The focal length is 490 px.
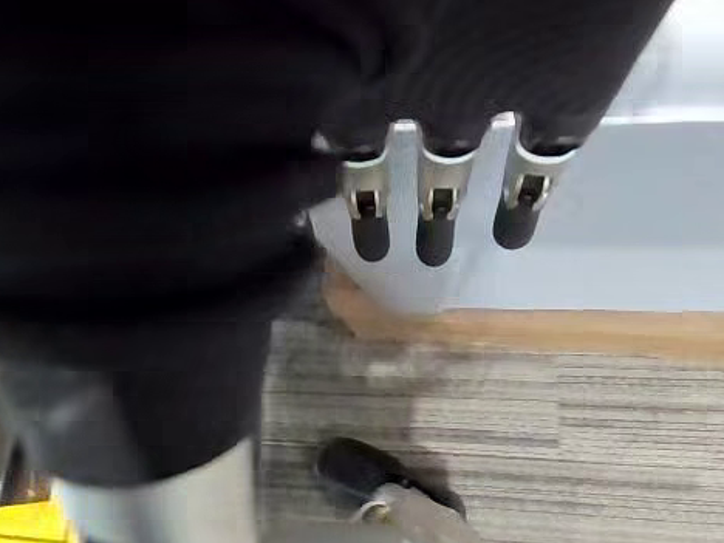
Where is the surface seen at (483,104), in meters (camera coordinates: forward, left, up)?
(0.097, -0.023, 0.032)

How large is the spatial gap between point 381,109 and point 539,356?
54.7 centimetres

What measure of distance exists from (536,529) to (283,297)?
58.0 centimetres

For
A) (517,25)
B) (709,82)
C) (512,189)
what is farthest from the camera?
(709,82)

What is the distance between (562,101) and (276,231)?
6.3 cm

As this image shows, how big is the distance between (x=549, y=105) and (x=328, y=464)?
0.539m

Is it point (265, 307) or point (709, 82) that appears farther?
point (709, 82)

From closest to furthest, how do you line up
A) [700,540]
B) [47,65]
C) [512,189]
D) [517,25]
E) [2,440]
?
[47,65]
[517,25]
[512,189]
[2,440]
[700,540]

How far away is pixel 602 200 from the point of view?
272 millimetres

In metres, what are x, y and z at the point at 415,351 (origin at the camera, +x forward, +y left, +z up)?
(0.607, -0.067, -0.103)

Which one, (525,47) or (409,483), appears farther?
(409,483)

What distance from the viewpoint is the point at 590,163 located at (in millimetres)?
241

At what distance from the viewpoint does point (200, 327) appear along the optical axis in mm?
61

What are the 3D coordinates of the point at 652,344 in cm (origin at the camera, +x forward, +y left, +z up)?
(53.9, -32.3, -8.2)

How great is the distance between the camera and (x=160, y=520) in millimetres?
82

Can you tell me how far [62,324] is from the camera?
6.0cm

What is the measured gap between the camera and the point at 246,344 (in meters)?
0.076

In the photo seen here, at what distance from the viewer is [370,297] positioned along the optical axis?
49.0cm

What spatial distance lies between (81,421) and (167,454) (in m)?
0.014

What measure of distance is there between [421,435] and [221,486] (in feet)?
1.727

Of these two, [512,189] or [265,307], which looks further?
[512,189]

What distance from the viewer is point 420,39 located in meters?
0.076

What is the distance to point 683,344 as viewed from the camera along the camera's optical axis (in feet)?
1.746
